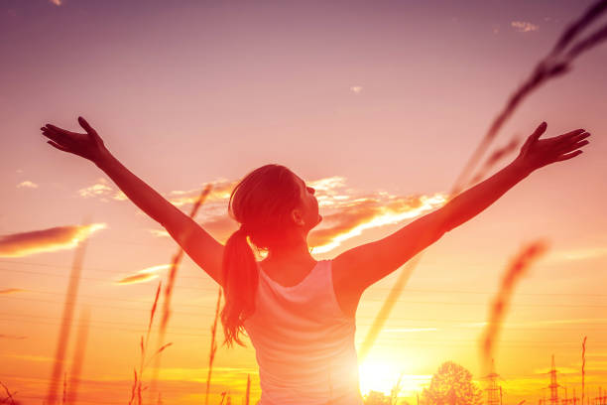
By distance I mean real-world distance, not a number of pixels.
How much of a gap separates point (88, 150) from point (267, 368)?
5.87 feet

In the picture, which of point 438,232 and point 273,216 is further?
point 273,216

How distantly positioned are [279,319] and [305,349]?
21cm

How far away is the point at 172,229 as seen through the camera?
3.25 m

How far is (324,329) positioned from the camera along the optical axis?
2814 millimetres

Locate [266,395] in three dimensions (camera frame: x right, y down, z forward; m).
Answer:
(-0.20, 1.04, 2.91)

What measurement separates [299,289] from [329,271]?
0.63ft

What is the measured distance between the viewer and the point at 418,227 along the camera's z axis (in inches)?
96.7

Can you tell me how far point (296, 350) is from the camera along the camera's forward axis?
2855 mm

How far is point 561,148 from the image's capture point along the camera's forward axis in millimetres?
2592

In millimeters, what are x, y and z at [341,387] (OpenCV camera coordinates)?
(187, 907, 2646)

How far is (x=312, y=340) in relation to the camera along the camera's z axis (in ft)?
9.25

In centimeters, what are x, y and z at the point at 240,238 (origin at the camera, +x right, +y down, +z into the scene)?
(-36, 21, 309)

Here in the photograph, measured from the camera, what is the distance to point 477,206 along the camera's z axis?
8.23 feet

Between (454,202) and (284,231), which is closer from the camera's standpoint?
(454,202)

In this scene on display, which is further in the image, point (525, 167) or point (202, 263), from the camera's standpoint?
point (202, 263)

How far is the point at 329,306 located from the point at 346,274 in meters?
0.20

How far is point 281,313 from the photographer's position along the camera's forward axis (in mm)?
2885

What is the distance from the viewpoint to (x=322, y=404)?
2.72 meters

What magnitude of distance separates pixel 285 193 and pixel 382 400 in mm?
2213

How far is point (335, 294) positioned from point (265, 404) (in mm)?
734
